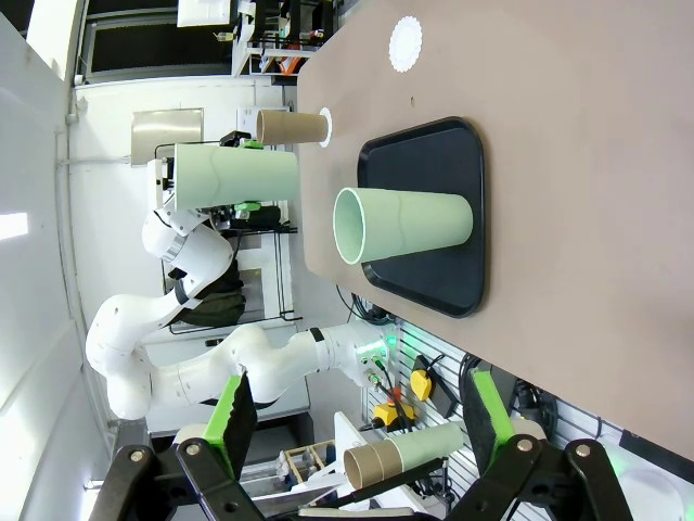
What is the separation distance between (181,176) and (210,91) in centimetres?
397.5

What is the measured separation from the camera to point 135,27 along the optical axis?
3.375 m

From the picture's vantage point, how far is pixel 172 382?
87.6 cm

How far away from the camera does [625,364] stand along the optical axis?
11.54 inches

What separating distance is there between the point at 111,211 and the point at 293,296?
2.232 m

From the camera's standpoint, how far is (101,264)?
3685 mm

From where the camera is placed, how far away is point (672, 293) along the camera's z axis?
24.6 cm

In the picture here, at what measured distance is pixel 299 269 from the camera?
4.000 m

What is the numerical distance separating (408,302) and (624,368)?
0.386 metres

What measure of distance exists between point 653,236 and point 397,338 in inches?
29.47

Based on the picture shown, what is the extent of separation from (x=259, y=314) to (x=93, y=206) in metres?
2.189

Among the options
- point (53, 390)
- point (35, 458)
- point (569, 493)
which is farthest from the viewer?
point (53, 390)

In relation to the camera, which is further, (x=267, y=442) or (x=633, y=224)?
(x=267, y=442)

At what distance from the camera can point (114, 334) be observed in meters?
0.724

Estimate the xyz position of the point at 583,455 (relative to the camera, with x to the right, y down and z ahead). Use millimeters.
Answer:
(73, 57, 97)

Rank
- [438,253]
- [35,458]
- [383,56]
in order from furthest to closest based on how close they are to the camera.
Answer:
[35,458]
[383,56]
[438,253]

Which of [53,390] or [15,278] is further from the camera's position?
[53,390]

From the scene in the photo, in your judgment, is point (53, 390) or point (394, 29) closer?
point (394, 29)

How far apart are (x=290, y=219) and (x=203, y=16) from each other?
2.249m

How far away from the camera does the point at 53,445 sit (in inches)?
98.17

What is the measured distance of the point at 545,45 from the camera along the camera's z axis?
0.322 metres

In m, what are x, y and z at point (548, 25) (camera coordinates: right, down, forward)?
(0.204, -0.251, 0.312)

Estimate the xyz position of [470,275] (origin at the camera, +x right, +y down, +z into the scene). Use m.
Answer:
(0.156, 0.006, 0.494)
